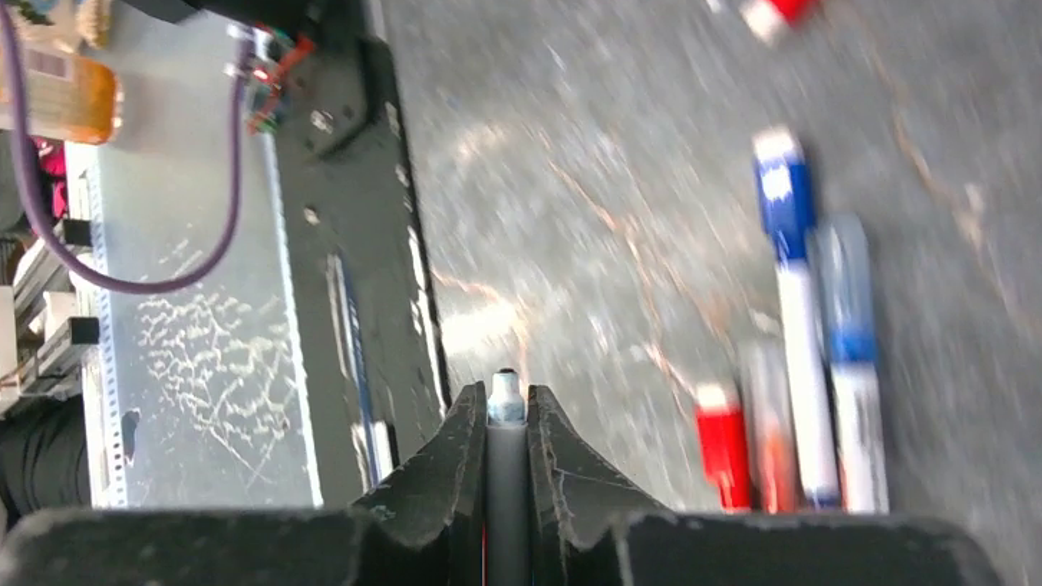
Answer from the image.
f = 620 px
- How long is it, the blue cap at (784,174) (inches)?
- Around 1.6 inches.
